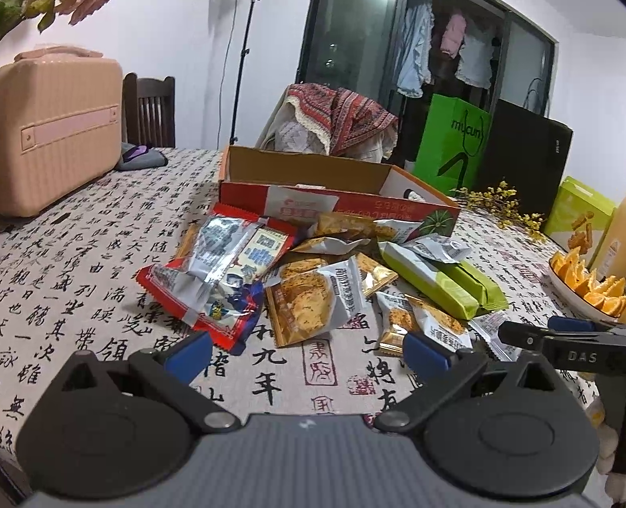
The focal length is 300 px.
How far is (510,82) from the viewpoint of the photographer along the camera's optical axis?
185.0 centimetres

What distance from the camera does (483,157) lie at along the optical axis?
0.721 meters

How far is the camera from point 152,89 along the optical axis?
852mm

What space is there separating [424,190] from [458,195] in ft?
1.210

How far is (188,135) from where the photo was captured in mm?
1512

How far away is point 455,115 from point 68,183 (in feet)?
2.756

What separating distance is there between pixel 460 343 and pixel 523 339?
59 mm

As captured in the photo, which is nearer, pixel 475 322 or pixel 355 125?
pixel 475 322

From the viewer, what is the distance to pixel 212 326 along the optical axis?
0.203 meters

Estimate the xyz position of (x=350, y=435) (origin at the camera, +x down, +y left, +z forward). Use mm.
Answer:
(38, -8, 54)

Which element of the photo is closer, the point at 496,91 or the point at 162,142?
the point at 162,142

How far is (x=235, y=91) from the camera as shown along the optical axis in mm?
1604

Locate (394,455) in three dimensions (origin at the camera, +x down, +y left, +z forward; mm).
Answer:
(39, -16, 47)

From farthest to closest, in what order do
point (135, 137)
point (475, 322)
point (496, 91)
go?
1. point (496, 91)
2. point (135, 137)
3. point (475, 322)

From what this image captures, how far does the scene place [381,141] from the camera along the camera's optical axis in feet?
4.504

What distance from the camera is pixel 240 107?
1.672 metres

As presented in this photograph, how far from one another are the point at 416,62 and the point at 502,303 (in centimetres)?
273.0

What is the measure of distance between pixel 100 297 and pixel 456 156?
2.659ft

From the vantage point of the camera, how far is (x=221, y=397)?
0.541ft

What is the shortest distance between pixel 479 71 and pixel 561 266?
317.3 cm

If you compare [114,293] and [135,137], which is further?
[135,137]

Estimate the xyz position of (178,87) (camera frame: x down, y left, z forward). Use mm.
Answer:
(-820, 650, 1191)

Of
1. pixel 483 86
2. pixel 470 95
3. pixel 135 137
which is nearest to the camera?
pixel 135 137
